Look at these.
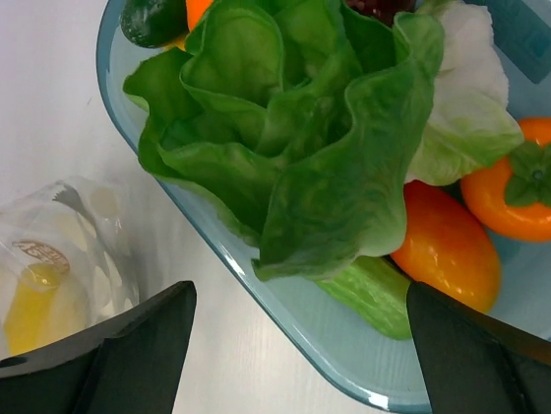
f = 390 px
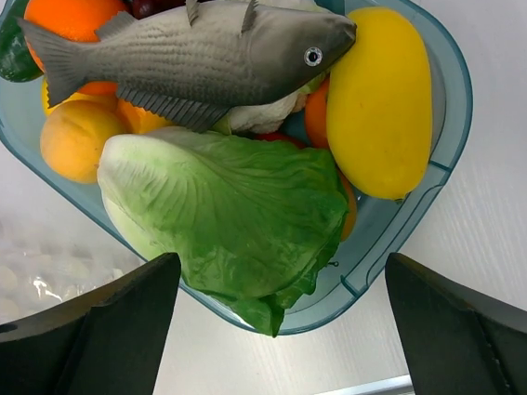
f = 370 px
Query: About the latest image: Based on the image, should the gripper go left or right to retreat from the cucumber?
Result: right
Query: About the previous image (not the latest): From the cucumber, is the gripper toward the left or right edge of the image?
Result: right
